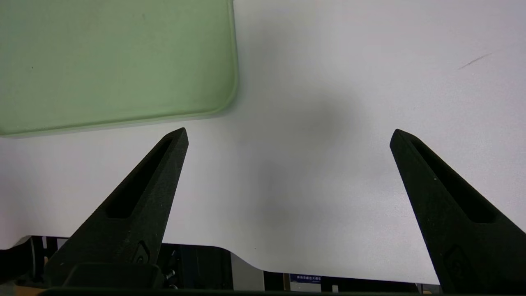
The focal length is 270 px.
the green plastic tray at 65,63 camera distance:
0.330 m
